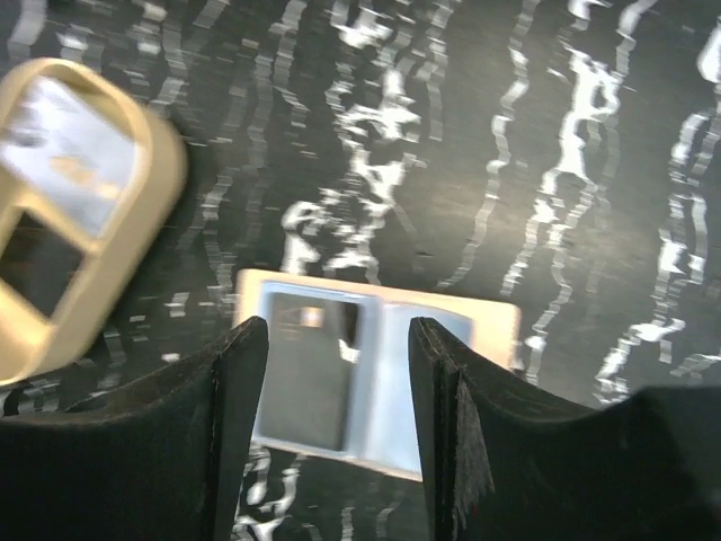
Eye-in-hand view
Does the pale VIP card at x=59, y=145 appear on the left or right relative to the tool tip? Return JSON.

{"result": "left"}

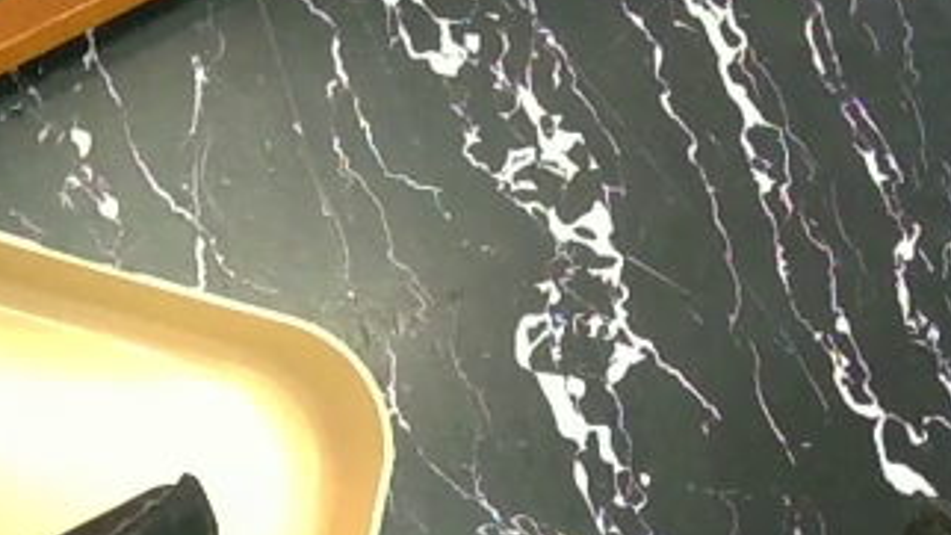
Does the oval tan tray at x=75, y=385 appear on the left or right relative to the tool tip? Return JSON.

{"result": "left"}

